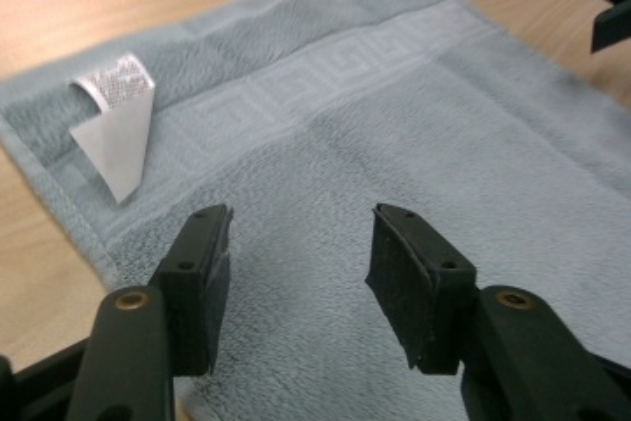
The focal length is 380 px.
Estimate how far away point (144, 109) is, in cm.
17.5
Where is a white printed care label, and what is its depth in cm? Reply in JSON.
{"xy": [111, 135], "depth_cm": 16.3}
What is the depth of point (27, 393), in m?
0.06
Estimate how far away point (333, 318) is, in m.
0.14
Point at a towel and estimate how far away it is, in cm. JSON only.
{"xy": [340, 106], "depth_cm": 20.9}
